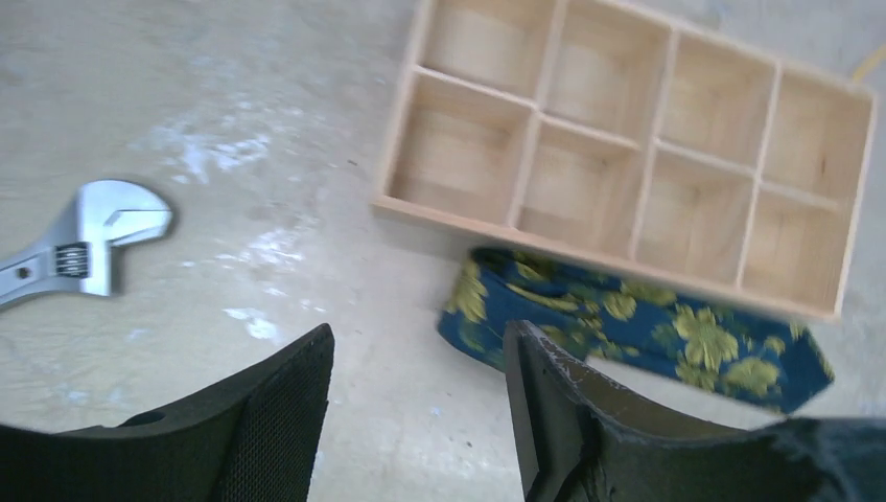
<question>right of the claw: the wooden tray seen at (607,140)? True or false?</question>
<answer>True</answer>
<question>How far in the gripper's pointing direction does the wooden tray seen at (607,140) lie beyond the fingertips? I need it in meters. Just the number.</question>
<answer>0.166</answer>
